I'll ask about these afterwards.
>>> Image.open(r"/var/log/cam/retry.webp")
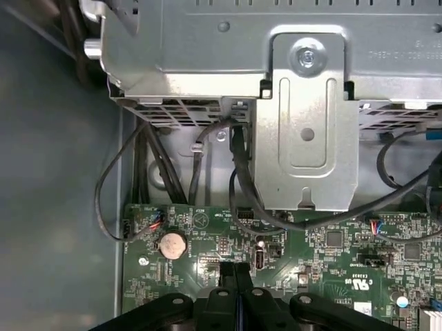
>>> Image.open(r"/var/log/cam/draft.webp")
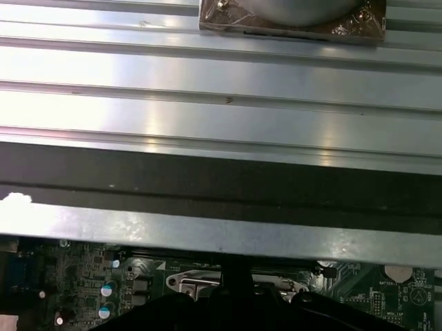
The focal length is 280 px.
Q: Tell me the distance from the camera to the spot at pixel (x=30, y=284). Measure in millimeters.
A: 194 millimetres
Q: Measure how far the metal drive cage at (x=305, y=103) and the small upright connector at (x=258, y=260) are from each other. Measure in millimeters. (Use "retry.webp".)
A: 119 millimetres
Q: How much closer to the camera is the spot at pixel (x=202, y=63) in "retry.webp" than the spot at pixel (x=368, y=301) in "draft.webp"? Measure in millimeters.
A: 64 millimetres
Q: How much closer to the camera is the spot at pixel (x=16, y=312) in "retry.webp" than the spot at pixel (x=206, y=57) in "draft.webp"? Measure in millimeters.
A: 132 millimetres
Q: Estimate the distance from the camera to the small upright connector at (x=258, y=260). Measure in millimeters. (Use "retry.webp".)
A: 198 millimetres
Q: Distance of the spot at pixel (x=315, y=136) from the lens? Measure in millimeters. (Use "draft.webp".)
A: 231 millimetres
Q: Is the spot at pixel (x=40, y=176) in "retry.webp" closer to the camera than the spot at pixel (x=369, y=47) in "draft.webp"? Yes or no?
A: yes
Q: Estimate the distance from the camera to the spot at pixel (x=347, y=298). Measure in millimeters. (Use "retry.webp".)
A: 205 millimetres
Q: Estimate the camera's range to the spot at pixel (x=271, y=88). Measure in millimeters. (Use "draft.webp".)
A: 236 millimetres
